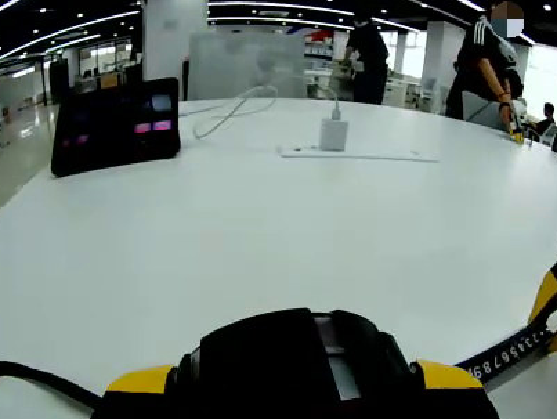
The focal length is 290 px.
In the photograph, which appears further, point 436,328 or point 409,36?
point 409,36

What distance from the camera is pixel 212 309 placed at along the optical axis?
0.189 meters

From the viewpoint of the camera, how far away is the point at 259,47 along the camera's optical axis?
102.4 cm

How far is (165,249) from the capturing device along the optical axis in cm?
24.3

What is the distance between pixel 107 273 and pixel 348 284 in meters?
0.199

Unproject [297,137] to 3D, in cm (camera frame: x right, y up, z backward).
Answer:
(3.6, 13.9, -55.5)

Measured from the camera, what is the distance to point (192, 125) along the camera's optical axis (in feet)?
2.055

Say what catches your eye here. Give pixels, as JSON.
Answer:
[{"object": "black strap", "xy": [33, 376]}]

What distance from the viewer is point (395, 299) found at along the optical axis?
0.200 metres

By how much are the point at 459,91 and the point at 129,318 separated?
64.34 inches

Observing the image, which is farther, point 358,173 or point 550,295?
point 358,173

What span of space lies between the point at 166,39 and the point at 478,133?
493.3 centimetres

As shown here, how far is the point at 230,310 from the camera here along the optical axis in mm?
189

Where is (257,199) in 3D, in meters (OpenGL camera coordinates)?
(-0.023, 0.011, -0.326)

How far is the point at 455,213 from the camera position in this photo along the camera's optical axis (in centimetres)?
32.3

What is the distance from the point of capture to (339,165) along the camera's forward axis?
43.5 centimetres

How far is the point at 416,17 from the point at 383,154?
6729 mm

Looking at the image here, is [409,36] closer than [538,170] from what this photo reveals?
No
